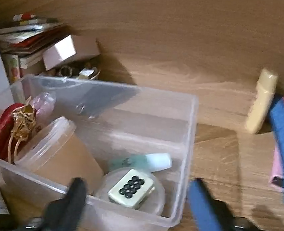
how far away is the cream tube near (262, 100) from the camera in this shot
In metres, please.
~0.257m
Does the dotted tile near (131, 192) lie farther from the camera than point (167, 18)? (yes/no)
no
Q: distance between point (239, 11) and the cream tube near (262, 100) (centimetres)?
~13.3cm
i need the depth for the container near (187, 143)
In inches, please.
~6.7in
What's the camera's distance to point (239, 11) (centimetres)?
~24.9cm
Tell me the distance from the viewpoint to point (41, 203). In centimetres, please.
~17.1cm
